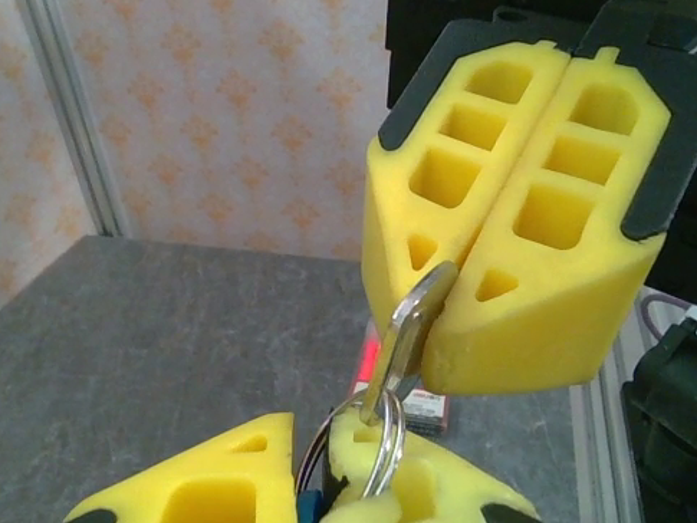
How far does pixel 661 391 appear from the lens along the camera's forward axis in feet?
1.345

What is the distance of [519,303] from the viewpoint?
8.5cm

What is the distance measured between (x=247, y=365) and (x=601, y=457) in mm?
351

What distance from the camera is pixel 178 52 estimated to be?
2.384 ft

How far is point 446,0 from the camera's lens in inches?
5.22

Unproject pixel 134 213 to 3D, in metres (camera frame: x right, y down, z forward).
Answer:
(-0.356, -0.080, 0.912)

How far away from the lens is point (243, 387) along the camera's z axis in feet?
1.957

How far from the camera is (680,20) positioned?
10.6 cm

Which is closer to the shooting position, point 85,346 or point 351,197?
point 85,346

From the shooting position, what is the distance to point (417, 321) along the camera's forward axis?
8.3cm

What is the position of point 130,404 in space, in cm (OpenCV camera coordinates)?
(-22.9, 15.0, 58.2)

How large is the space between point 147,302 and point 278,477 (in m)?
0.703

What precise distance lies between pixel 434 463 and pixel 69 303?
762 mm

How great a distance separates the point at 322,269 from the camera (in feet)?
2.510

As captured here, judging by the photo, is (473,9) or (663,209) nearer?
(663,209)

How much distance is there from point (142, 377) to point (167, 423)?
7.7cm

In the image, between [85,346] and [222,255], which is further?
[222,255]
